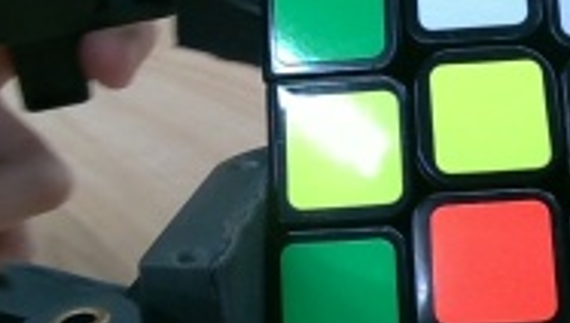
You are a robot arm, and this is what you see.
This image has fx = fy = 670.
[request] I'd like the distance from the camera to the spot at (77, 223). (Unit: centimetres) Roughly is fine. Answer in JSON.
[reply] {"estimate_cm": 31}
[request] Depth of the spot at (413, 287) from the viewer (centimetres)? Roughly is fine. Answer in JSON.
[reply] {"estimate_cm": 8}
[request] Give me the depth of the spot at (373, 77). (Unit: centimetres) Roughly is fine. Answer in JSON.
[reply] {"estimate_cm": 9}
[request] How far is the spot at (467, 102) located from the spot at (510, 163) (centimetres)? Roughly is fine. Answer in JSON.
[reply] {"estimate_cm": 1}
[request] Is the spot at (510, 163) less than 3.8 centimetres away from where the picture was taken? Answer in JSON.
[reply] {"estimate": false}
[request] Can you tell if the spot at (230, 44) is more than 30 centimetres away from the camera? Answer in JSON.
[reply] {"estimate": false}
